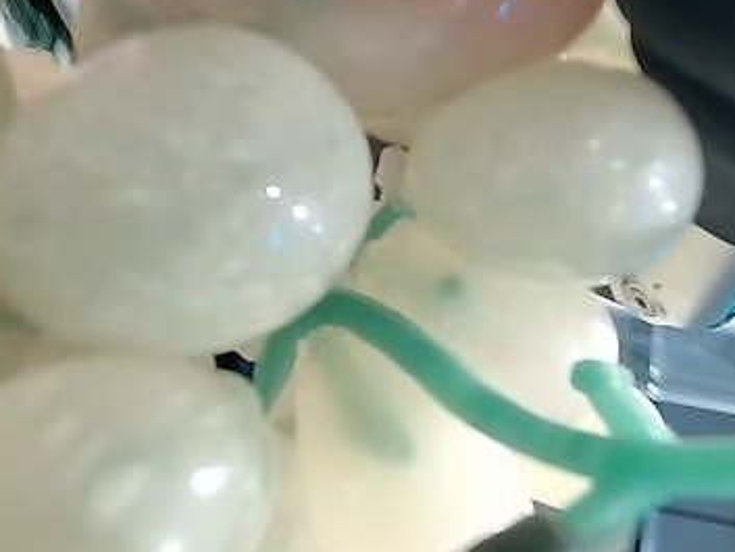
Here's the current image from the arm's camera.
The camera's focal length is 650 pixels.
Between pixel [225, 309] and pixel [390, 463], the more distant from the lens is pixel [390, 463].
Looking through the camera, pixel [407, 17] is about 6.2 cm away.
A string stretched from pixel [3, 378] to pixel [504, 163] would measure 5.4 cm.
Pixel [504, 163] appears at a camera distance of 6.7 cm.
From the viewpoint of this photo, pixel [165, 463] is 6.4 cm away.
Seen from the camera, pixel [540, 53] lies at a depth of 6.4 cm.
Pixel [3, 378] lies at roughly 6.8 cm from the camera.
